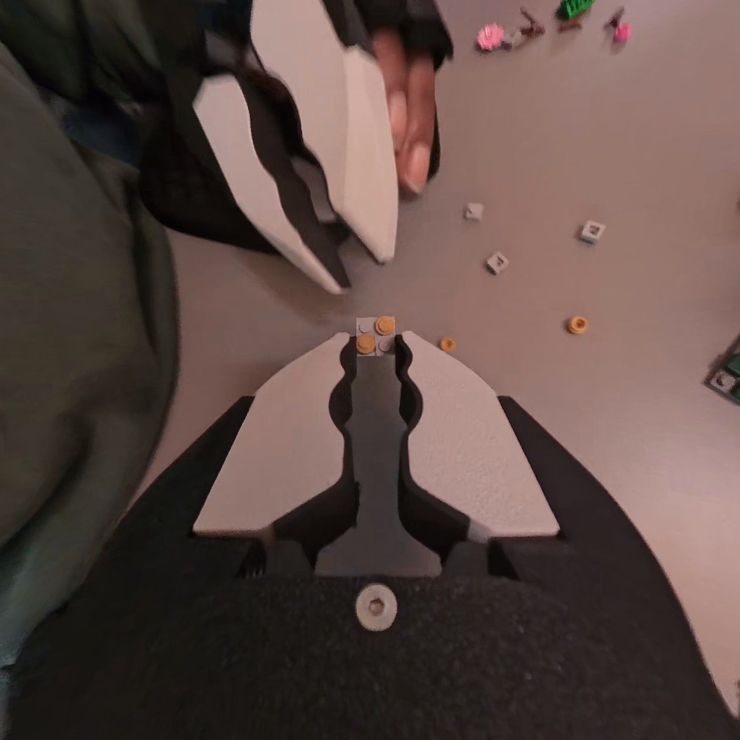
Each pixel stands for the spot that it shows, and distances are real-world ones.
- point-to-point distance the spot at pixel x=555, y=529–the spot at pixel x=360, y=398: 0.14 metres
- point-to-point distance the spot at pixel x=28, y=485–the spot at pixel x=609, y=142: 0.34 metres
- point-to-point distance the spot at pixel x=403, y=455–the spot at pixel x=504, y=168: 0.19 metres
